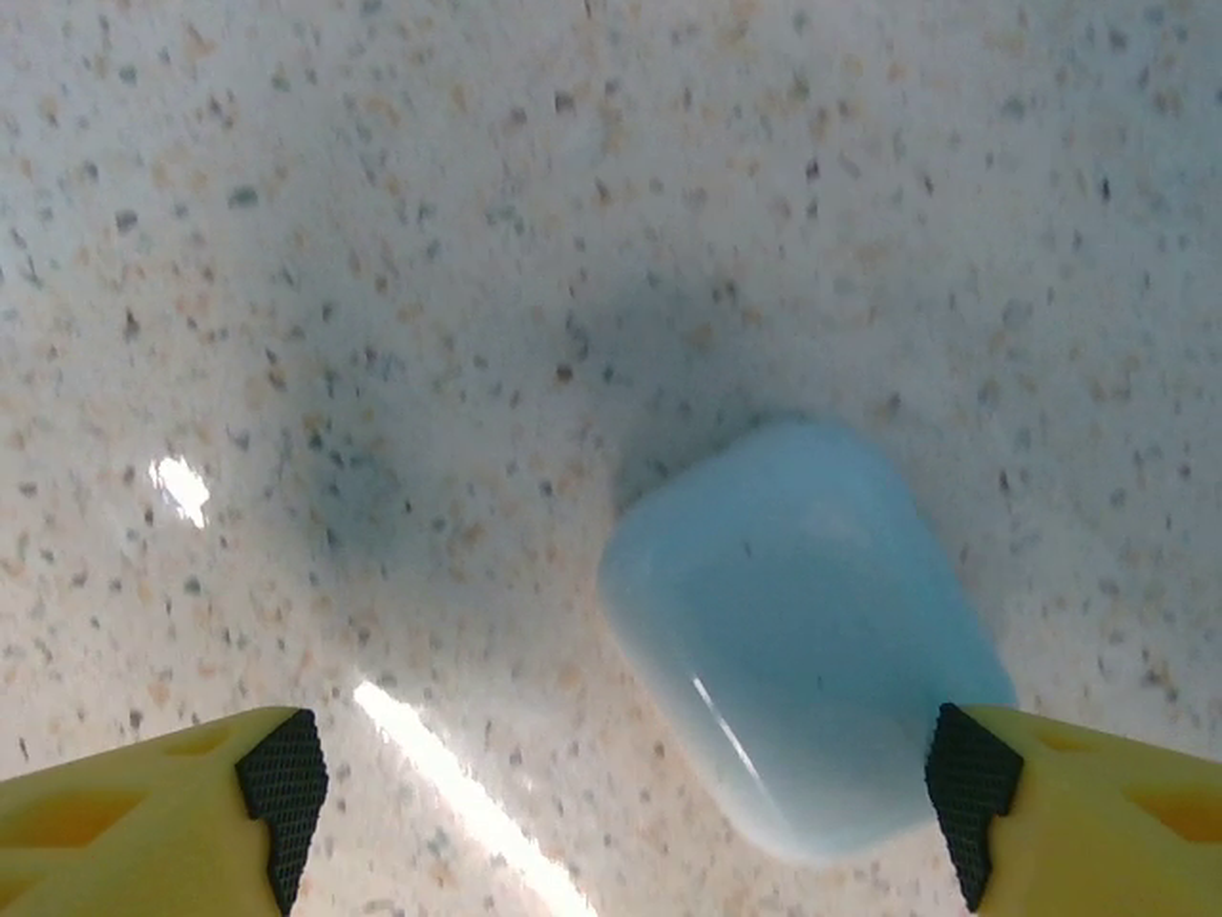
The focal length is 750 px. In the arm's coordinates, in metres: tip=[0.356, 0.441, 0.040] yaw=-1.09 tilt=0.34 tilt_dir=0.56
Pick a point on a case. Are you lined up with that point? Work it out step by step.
Case: at (802, 660)
Going straight down, the gripper lands at: (627, 686)
Error right in the picture ≈ 0.023 m
Error up in the picture ≈ 0.008 m
Picture right, in the arm's axes = (cos(yaw), sin(yaw)) = (cos(-1.09), sin(-1.09)) = (0.462, -0.887)
Picture up, in the arm's axes = (-sin(yaw), cos(yaw)) = (0.887, 0.462)
Move = error right × picture right + error up × picture up = 0.023 × (0.462, -0.887) + 0.008 × (0.887, 0.462) = (0.018, -0.017) m
New position = tip + move = (0.356, 0.441) + (0.018, -0.017) = (0.374, 0.424) m
Length of the move = √(0.018² + (-0.017)²) = 0.025 m
Lined up (within 0.02 m)? 0.025 ≥ 0.02, so no
